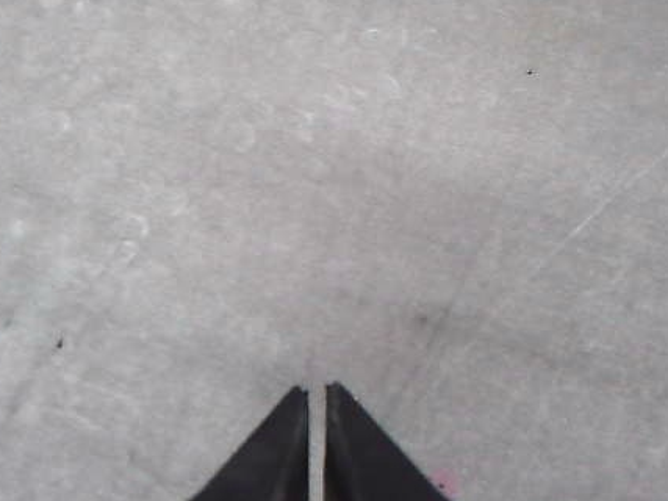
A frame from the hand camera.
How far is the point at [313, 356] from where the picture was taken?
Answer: 0.282 m.
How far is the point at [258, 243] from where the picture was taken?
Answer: 0.299 m.
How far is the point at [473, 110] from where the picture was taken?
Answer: 0.326 m.
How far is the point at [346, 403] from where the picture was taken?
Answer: 0.118 m.
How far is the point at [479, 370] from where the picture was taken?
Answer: 0.282 m.
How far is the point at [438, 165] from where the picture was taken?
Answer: 0.315 m.
